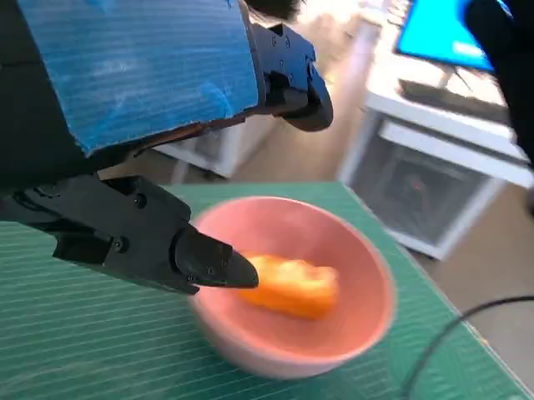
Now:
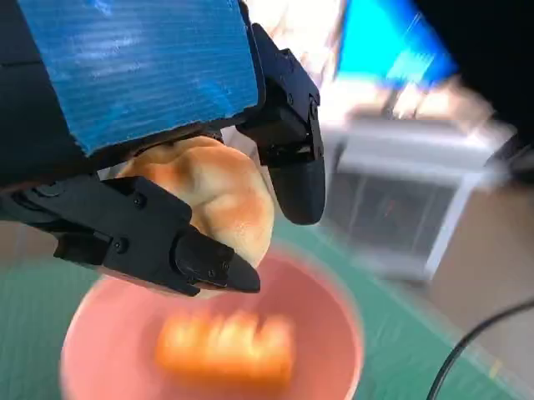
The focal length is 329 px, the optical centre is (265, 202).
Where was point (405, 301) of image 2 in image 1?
[423, 273]
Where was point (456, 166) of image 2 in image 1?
[490, 159]
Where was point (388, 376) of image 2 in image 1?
[402, 327]
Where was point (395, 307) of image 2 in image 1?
[414, 277]
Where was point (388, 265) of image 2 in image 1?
[402, 241]
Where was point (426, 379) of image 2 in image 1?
[431, 334]
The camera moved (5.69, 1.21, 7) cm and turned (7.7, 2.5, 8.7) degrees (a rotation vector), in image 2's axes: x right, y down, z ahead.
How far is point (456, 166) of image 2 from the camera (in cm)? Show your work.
In image 1: (490, 159)
Lens distortion: small
Corrected for the turn = (490, 159) rotated by (-7.7, -2.5, -8.7) degrees = (461, 173)
Disparity in y = 173 - 166 = 7 px, too small to triangulate
Depth ≈ 96.6 cm
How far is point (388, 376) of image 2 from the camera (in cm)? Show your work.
In image 1: (402, 327)
Lens distortion: small
Corrected for the turn = (402, 327) rotated by (-7.7, -2.5, -8.7) degrees = (414, 355)
Disparity in x = 414 - 388 = 26 px
Pixels from centre = 414 - 265 = 149 px
Depth = (focal length · move right - pixels from centre · move ahead) / disparity = (329 · 5.69 - 149 · 7) / 26 = (1872.01 - 1043) / 26 = 829.01 / 26 = 31.9 cm
